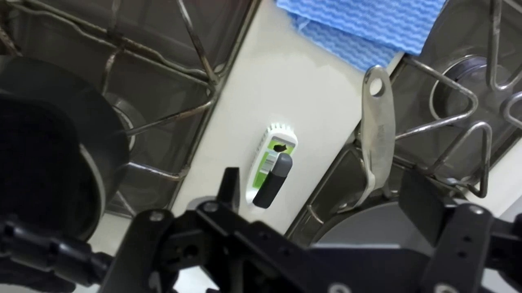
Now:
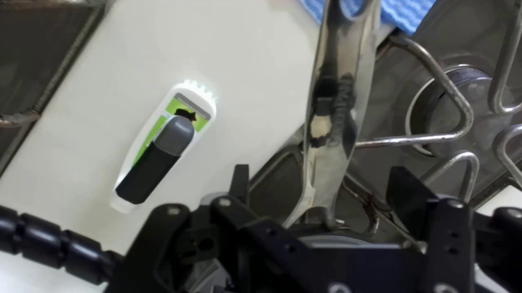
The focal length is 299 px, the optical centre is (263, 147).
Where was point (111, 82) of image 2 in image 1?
[227, 137]
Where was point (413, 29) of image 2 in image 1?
[419, 51]
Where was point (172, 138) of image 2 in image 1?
[282, 167]
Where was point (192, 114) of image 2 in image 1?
[284, 146]
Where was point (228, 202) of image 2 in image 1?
on the gripper
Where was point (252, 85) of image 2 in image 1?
[314, 115]
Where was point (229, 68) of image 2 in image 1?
[297, 109]
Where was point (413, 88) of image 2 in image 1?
[429, 85]
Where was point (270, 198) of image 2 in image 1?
[341, 183]
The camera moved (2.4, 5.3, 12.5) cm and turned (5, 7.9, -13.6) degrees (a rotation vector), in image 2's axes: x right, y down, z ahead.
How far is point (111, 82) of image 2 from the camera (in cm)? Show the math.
In image 1: (227, 137)
Lens distortion: small
Without the rotation = (227, 137) rotated by (-5, -7.9, 13.6) degrees = (185, 150)
Shift in x = 185 - 111 = 74 px
Pixels from centre = 185 - 263 = -78 px
Depth = (focal length * move right - pixels from centre * move ahead) / shift = (299 * 2.4 - (-78) * 12.5) / 74 = (717.6 - (-975)) / 74 = 1692.6 / 74 = 22.9 cm
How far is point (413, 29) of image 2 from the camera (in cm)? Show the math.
In image 1: (419, 51)
Lens distortion: small
Without the rotation = (419, 51) rotated by (-5, -7.9, 13.6) degrees = (381, 115)
Shift in y = 115 - 29 = 86 px
Pixels from centre = 115 - 147 = -32 px
Depth = (focal length * move down - pixels from centre * move ahead) / shift = (299 * 5.3 - (-32) * 12.5) / 86 = (1584.7 - (-400)) / 86 = 1984.7 / 86 = 23.1 cm
